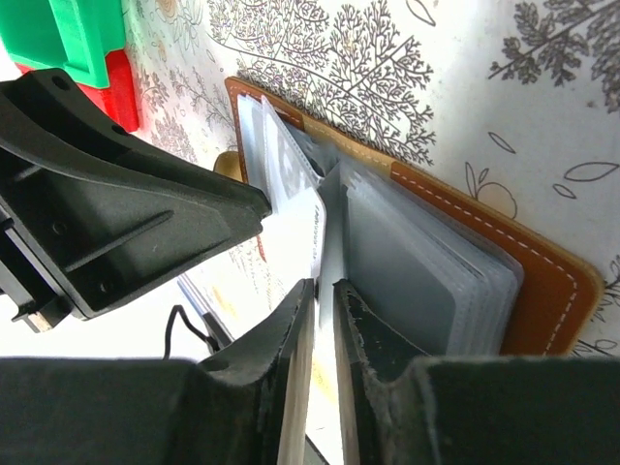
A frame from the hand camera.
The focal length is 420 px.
### Work out how far pixel (592,205) is from the camera's viewpoint. Answer in centimetres. A rough figure will do.
7 cm

### Work out how far pixel (52,178) is from the camera's viewpoint. Answer in centimetres. A rough figure will do.
17 cm

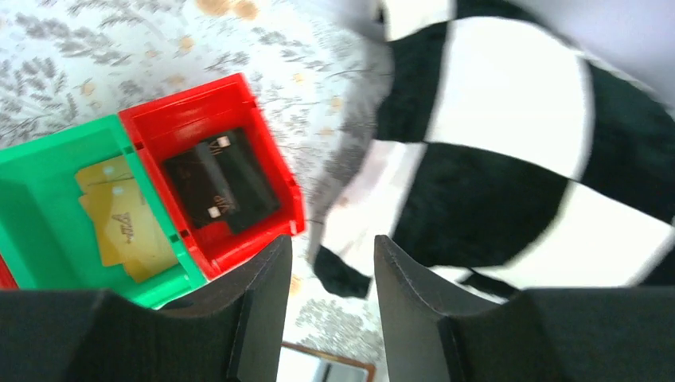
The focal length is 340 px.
### Work out how far pixel (529,243) is from the camera's viewpoint. Answer in centimetres. A rough figure will do.
34 cm

### Work out how far pixel (48,192) is from the camera's viewpoint. Answer in centimetres. A rough figure will do.
34 cm

